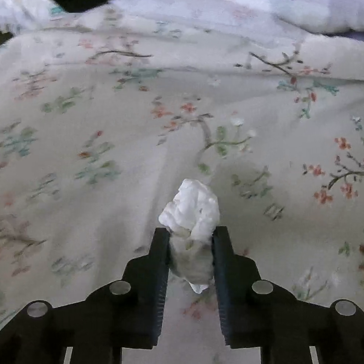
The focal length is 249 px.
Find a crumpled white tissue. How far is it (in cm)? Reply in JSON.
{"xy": [191, 209], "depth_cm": 10.7}
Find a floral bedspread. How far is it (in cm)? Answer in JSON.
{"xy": [82, 154], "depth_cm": 14.2}
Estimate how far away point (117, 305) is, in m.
0.07
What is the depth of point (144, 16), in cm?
15.7
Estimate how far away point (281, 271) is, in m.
0.10
